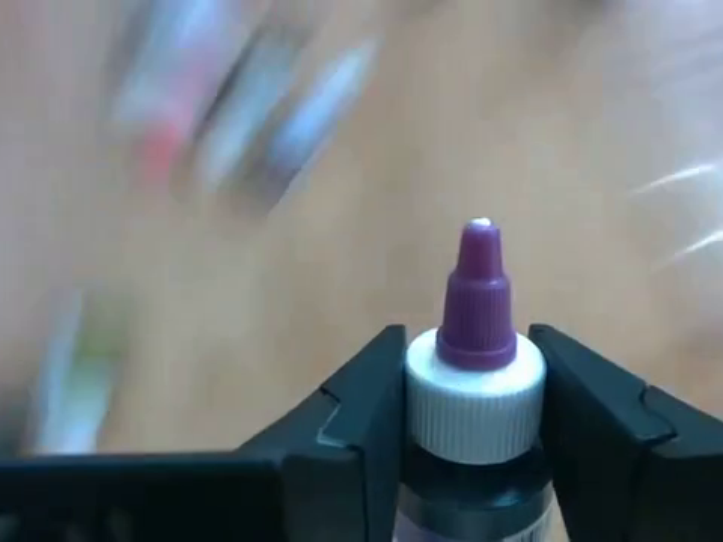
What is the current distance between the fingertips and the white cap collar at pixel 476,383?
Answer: 29mm
